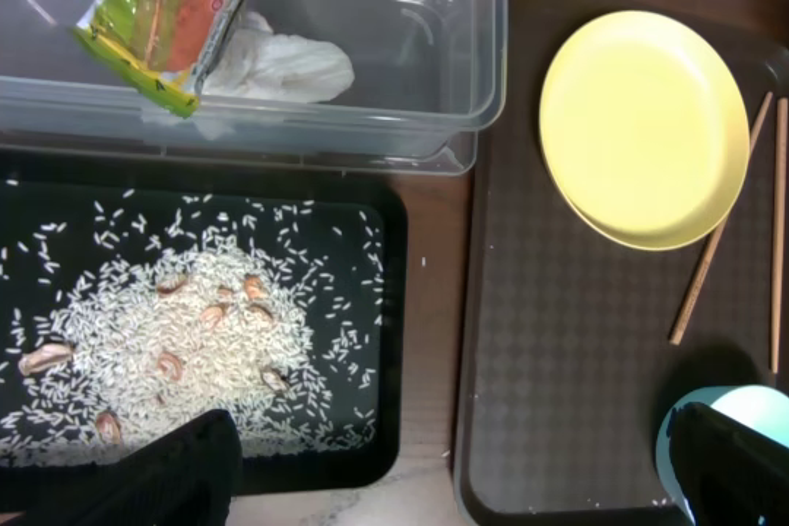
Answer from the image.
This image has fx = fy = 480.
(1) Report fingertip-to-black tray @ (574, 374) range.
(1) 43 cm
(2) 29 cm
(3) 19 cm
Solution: 2
